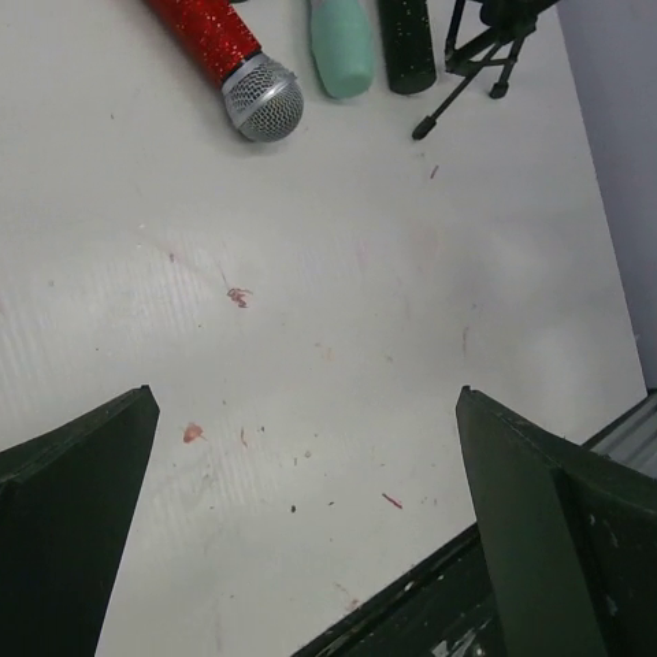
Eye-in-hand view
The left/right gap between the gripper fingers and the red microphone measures 34 millimeters to the left.
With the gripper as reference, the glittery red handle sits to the left.
